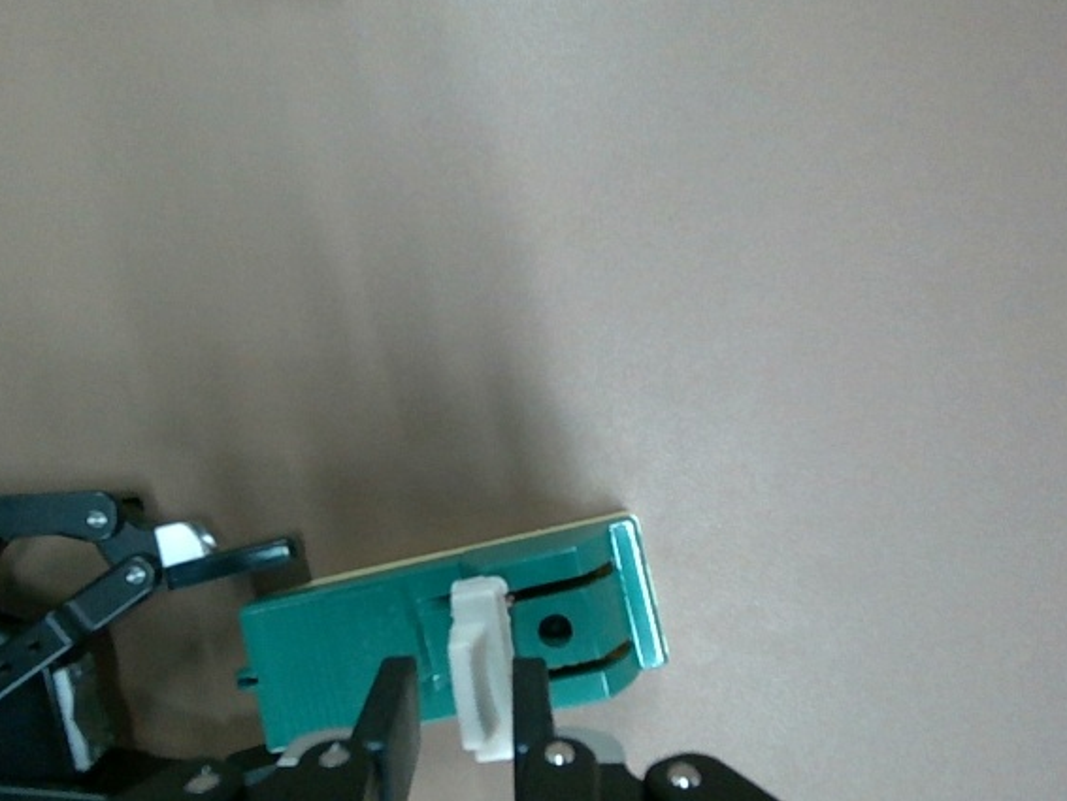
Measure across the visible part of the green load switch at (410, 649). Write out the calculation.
Real size ≈ 12.2 cm
Endpoints: (241, 687), (653, 597)
Size in the image = √((653 − 241)² + (687 − 597)²) = 422 px
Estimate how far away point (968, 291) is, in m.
0.231
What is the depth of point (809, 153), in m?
0.234
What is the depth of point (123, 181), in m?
0.245
